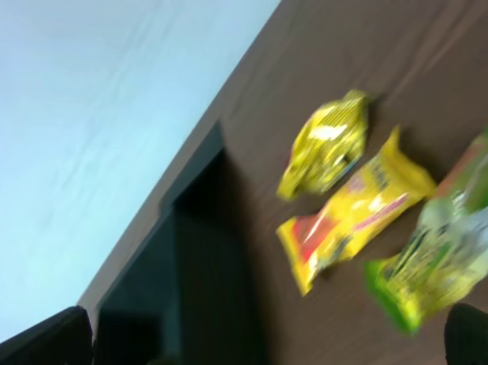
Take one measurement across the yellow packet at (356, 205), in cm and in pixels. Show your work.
Real size ≈ 11.2 cm
Edges: (290, 259), (412, 162)
Apparent size = √((412 - 290)² + (259 - 162)²) = 156 px
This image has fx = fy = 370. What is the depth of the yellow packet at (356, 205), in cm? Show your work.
Depth = focal length · real size / apparent size = 370 · 11.2 / 156 = 26.6 cm
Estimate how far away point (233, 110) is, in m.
0.528
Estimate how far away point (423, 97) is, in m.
0.263
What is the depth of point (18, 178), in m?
0.661
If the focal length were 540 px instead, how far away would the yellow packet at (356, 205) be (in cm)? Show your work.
Depth = focal length · real size / apparent size = 540 · 11.2 / 156 = 38.8 cm
